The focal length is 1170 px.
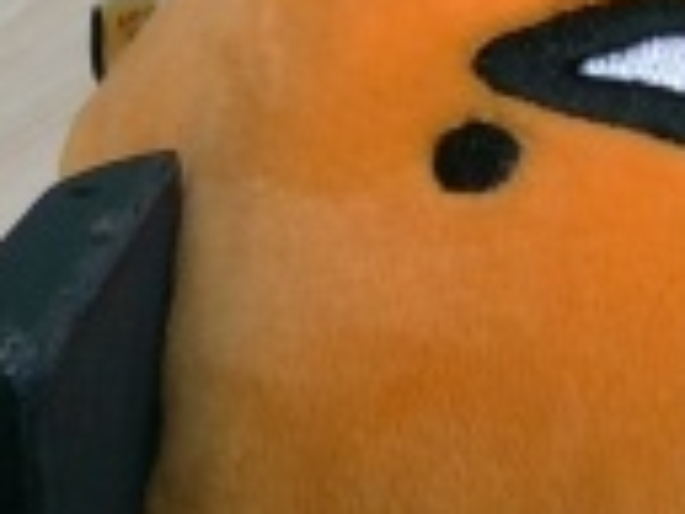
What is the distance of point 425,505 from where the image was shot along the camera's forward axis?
0.261 feet

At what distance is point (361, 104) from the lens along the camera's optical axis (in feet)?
0.35

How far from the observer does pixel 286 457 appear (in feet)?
0.27

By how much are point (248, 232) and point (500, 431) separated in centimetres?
2.5

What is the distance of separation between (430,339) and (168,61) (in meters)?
0.04

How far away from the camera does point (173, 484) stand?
88 mm

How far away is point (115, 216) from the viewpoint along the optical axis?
87 mm

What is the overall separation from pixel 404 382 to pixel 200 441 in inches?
0.63

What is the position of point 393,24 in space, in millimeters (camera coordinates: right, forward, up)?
(5, 111, 23)

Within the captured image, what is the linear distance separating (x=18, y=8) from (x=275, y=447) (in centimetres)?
18.5

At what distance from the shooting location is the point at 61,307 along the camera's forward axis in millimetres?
74

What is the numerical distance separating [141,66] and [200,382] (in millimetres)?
37

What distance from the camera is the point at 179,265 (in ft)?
0.31

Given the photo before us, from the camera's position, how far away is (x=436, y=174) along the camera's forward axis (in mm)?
105

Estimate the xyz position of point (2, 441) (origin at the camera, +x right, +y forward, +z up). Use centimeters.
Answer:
(-1.9, 7.0, -1.0)

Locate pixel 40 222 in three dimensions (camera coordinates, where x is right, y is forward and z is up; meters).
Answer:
(-0.022, 0.086, 0.003)

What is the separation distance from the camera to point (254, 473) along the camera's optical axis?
0.08 m
